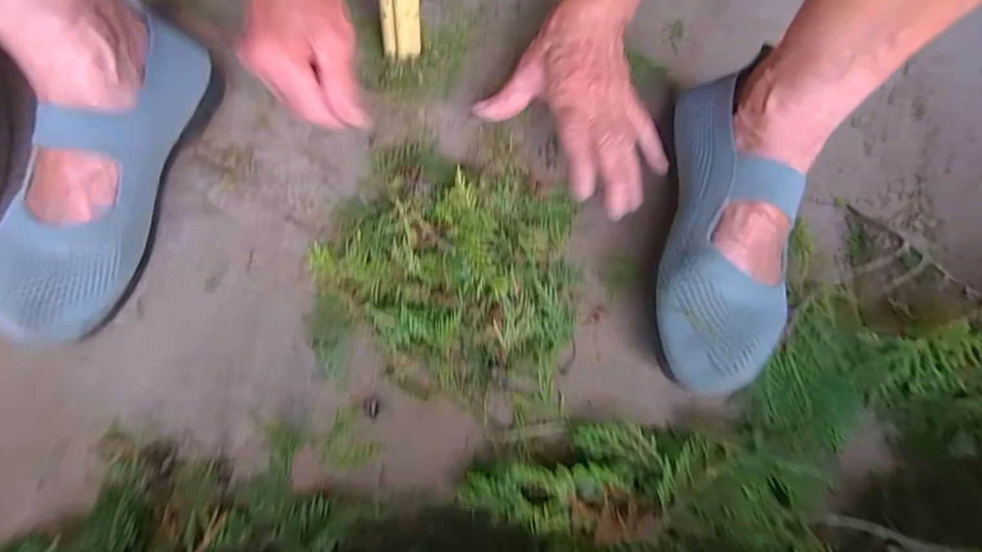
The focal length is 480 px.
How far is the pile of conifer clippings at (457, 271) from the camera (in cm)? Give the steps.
Edge pixels: (311, 271), (573, 272)
Actual size ≈ 18.1 cm
Size in pixels = sqrt((573 - 311)^2 + (272 - 271)^2) = 262 px
Distance from the camera = focal length * actual size / size in pixels = 480 * 18.1 / 262 = 33.2 cm
